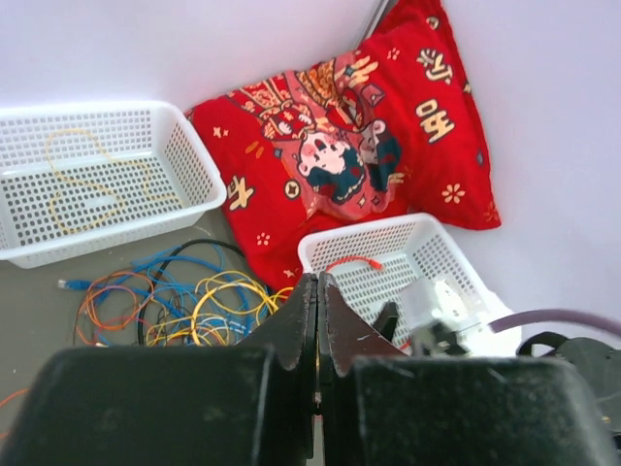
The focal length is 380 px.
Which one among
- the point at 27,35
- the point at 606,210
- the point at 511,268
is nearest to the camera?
the point at 27,35

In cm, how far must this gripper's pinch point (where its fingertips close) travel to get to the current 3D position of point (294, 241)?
57.1

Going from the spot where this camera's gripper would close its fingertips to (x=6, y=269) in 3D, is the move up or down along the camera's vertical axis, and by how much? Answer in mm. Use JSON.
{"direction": "down", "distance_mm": 33}

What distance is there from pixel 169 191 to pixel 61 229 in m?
0.19

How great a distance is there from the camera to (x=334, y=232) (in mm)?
688

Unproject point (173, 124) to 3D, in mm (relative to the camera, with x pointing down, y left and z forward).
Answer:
(-207, 270, 717)

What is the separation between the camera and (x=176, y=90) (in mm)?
722

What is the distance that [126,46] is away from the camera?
602 millimetres

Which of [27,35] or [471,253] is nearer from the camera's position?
[27,35]

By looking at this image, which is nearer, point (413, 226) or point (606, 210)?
point (606, 210)

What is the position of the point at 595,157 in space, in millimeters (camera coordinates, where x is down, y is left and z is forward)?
(-126, -466, 624)

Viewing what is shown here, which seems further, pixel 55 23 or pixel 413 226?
pixel 413 226

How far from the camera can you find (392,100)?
0.72 m

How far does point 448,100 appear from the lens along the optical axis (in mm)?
714

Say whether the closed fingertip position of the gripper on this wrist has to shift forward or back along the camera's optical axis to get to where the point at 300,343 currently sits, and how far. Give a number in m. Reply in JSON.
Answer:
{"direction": "back", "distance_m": 0.068}

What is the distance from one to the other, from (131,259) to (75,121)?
25.8 cm

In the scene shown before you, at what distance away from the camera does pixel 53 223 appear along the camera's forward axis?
0.61 metres

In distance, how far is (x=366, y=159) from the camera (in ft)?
2.60

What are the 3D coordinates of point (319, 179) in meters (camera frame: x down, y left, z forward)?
(-0.103, -0.008, 0.716)

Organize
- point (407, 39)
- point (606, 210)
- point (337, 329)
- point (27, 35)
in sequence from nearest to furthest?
point (337, 329) < point (27, 35) < point (606, 210) < point (407, 39)

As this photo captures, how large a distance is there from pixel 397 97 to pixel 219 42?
34.5 cm

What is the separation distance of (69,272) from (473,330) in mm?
584

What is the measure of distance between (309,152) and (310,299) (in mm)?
621

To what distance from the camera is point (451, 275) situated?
788 millimetres

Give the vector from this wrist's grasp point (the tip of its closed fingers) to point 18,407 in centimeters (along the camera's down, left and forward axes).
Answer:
(19.6, 36.9, 31.7)

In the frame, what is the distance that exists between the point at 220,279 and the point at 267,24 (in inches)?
19.06

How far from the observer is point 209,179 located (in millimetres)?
665
